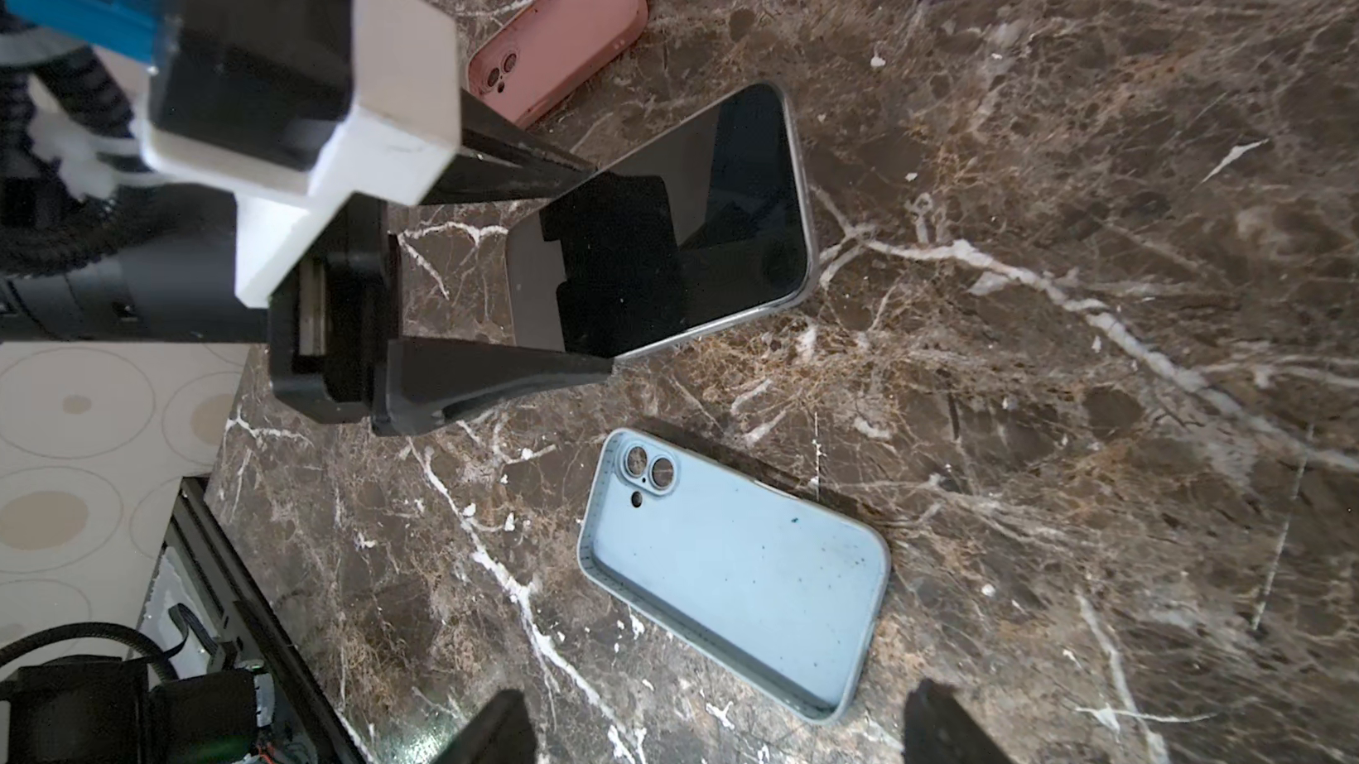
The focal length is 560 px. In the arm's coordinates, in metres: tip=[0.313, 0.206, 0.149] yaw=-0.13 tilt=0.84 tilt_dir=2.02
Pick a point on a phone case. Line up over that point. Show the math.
Phone case: at (761, 574)
Where the gripper would land: (907, 610)
Offset right in the picture ≈ -0.061 m
Offset up in the picture ≈ 0.010 m
Picture right, in the arm's axes = (cos(yaw), sin(yaw)) = (cos(-0.13), sin(-0.13)) = (0.992, -0.130)
Picture up, in the arm's axes = (-sin(yaw), cos(yaw)) = (0.130, 0.992)
Move = offset right · picture right + offset up · picture up = -0.061 · (0.992, -0.130) + 0.010 · (0.130, 0.992) = (-0.059, 0.018) m
New position = tip + move = (0.313, 0.206) + (-0.059, 0.018) = (0.254, 0.224) m
Distance to move = √((-0.059)² + 0.018²) = 0.062 m
Lined up before moving (within 0.02 m)? 0.062 ≥ 0.02, so no
